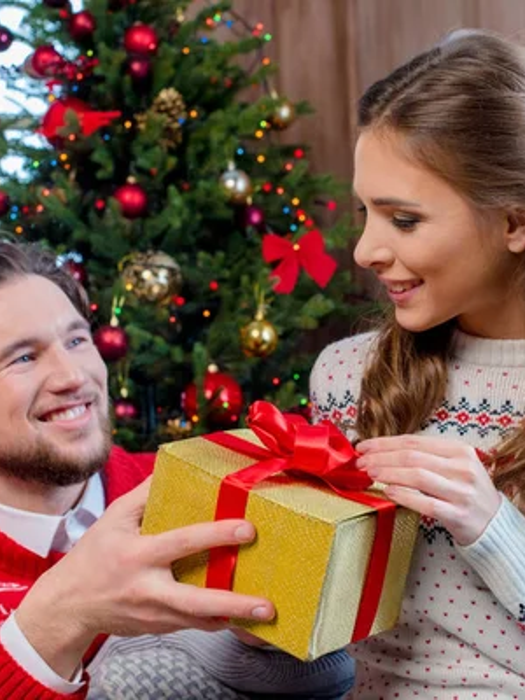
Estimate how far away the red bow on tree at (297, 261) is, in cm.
248.2
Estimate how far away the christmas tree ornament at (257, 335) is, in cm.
241.4
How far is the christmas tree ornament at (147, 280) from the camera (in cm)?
242.0
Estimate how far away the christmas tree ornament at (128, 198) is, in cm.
243.9
